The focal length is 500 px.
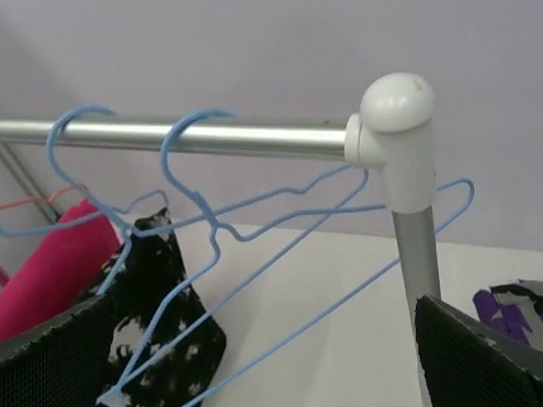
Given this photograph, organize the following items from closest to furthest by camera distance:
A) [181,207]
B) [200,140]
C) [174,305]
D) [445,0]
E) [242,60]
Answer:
[200,140], [445,0], [174,305], [242,60], [181,207]

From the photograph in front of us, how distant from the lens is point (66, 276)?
57.6 centimetres

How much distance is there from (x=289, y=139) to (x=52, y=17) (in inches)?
24.48

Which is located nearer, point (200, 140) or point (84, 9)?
point (200, 140)

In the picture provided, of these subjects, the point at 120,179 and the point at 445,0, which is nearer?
the point at 445,0

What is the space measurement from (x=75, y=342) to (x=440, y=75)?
555 mm

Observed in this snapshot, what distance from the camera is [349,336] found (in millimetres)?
679

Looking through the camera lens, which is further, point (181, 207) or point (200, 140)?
point (181, 207)

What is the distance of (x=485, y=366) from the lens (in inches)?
3.89

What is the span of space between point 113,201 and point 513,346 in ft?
3.130

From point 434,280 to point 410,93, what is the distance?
118 mm

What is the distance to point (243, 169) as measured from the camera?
0.803 meters

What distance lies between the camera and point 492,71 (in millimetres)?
559

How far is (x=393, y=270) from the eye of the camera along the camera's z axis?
29.29 inches

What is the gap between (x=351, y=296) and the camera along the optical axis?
714 millimetres

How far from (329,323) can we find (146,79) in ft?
1.453

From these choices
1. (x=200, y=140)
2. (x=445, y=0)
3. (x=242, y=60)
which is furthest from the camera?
(x=242, y=60)

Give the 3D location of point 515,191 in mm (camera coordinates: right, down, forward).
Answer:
(322, -16, 654)

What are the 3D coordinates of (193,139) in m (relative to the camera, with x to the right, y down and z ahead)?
(-0.040, -0.033, 0.259)

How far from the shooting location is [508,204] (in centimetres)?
67.3

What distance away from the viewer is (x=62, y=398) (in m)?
0.110

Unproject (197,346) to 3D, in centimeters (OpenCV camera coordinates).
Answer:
(-9.5, 18.5, 63.4)

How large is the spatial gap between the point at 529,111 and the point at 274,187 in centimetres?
38.2
